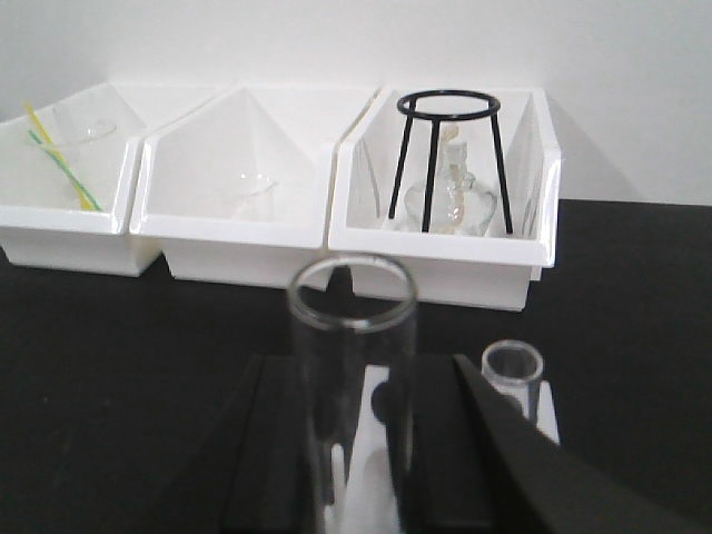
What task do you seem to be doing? I seem to be handling or sorting laboratory glassware near some bins.
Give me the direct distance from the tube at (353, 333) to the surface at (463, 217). About 0.373 m.
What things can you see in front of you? White bins, black ring stand, glass flask, clear tubes, yellow and green sticks, dark tabletop
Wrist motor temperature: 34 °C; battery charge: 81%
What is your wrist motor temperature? 34 °C
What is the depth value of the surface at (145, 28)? About 0.583 m.
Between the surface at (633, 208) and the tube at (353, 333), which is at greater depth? The surface at (633, 208).
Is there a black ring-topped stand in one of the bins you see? Yes, a black stand with a ring on top is in one of the bins.
